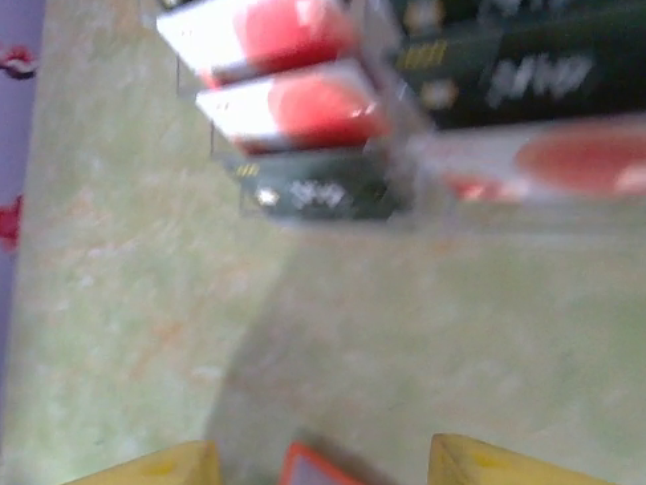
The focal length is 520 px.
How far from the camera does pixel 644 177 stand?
0.541 ft

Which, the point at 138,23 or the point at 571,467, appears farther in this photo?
the point at 138,23

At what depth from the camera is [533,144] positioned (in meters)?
0.164

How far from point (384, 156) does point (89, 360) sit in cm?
32.1

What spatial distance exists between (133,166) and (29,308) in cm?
20.3

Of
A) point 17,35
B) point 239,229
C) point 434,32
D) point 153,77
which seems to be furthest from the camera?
point 17,35

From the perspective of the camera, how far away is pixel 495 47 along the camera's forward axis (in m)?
0.152

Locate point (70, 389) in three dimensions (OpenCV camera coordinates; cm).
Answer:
(-21.2, 12.4, 42.3)

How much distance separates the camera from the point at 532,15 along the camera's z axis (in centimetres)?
14.2

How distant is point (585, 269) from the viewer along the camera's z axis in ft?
0.640

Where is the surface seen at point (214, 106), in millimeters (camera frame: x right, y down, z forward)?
(-48, -60, 229)

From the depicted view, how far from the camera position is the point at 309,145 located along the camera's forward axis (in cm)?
22.4

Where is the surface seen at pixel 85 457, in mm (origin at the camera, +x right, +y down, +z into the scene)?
(-192, 173, 404)

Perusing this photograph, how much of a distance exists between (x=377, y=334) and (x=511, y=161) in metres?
0.107

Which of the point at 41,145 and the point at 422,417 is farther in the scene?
the point at 41,145

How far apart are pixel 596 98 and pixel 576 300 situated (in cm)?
8.0

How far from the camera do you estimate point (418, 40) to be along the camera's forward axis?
0.539ft

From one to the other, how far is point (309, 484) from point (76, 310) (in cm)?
26.4

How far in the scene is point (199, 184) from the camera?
1.101 ft

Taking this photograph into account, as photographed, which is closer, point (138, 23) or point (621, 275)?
point (621, 275)

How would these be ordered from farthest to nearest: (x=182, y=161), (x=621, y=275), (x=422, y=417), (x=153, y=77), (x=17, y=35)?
(x=17, y=35) → (x=153, y=77) → (x=182, y=161) → (x=422, y=417) → (x=621, y=275)

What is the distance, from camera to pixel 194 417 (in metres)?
0.325

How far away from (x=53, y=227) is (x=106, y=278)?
3.99 inches
